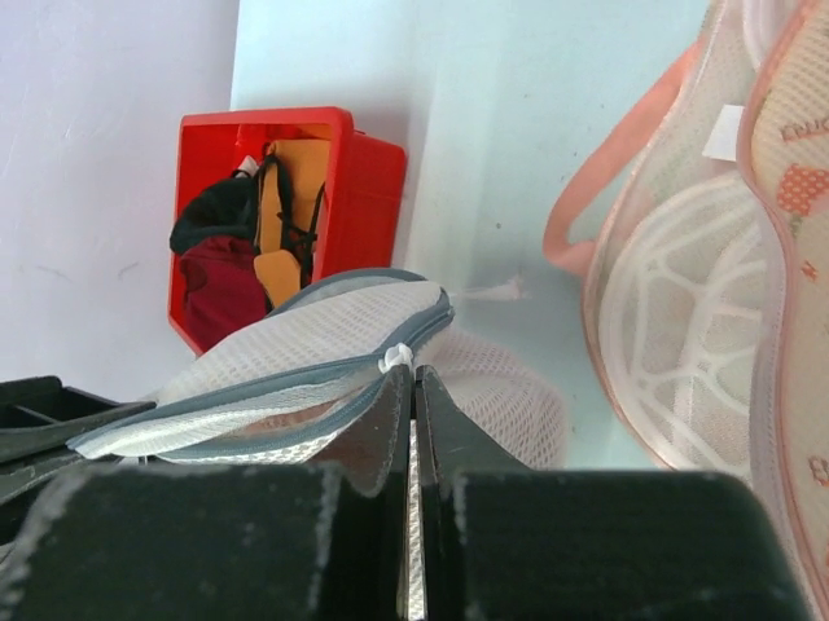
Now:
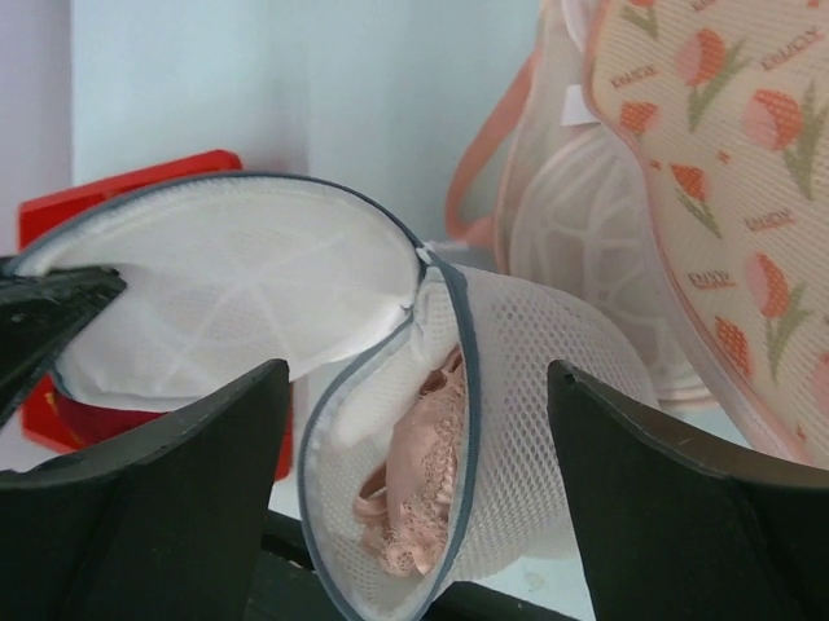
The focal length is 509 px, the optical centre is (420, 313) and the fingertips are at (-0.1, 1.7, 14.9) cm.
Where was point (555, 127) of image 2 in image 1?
[694, 154]
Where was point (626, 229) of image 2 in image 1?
[752, 298]
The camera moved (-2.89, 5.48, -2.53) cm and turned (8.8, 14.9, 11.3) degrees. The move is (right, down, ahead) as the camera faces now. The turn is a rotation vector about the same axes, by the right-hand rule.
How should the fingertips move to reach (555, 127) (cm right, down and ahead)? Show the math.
Match in image 1: (694, 154)
Lens distortion: small
Corrected for the turn = (694, 154) rotated by (-8.8, -14.9, -11.3) degrees = (511, 215)
Parallax in y = 215 - 127 = 88 px
Pixels from centre = 215 - 313 = -98 px
Depth = (focal length * move down - pixels from centre * move ahead) / parallax = (509 * 5.48 - (-98) * (-2.53)) / 88 = (2789.32 - 247.94) / 88 = 2541.38 / 88 = 28.9 cm
Right of the camera = (x - centre x) * depth / focal length = (555 - 420) * 28.9 / 509 = 7.7 cm
Down from the camera = (y - centre y) * depth / focal length = (127 - 313) * 28.9 / 509 = -10.6 cm
Offset = (right, down, depth) - fingertips = (7.7, -10.6, 28.9) - (-0.1, 1.7, 14.9) = (7.8, -12.3, 14.0) cm
Between the fingers? no
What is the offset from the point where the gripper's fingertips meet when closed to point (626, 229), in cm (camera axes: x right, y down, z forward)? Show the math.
Match in image 1: (752, 298)
Lens distortion: small
Corrected for the turn = (752, 298) rotated by (-8.8, -14.9, -11.3) degrees = (587, 328)
Parallax in y = 328 - 229 = 99 px
Pixels from centre = 328 - 313 = 15 px
Depth = (focal length * move down - pixels from centre * move ahead) / parallax = (509 * 5.48 - 15 * (-2.53)) / 99 = (2789.32 - (-37.95)) / 99 = 2827.27 / 99 = 28.6 cm
Right of the camera = (x - centre x) * depth / focal length = (626 - 420) * 28.6 / 509 = 11.6 cm
Down from the camera = (y - centre y) * depth / focal length = (229 - 313) * 28.6 / 509 = -4.7 cm
Offset = (right, down, depth) - fingertips = (11.6, -4.7, 28.6) - (-0.1, 1.7, 14.9) = (11.7, -6.4, 13.7) cm
Between the fingers? no
